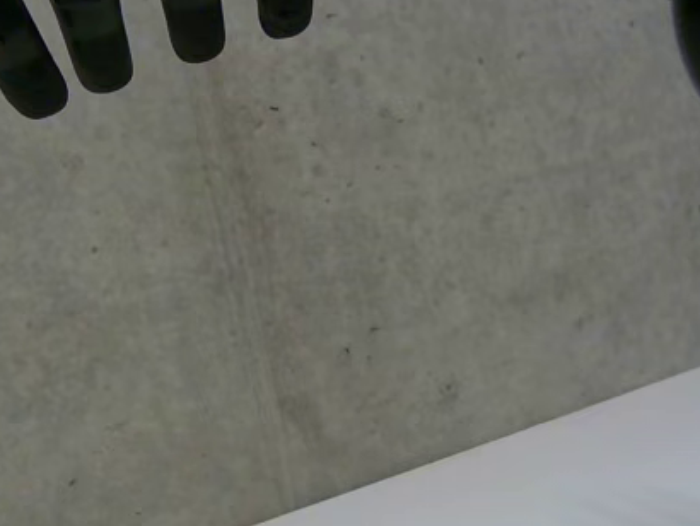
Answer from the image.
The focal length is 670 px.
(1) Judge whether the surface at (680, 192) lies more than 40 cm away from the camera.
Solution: Yes.
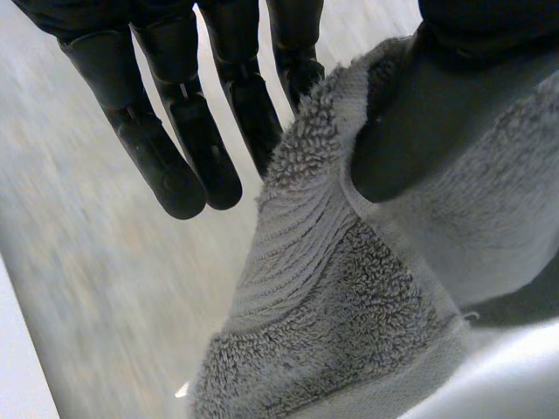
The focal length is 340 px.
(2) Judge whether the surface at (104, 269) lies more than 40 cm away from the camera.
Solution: Yes.
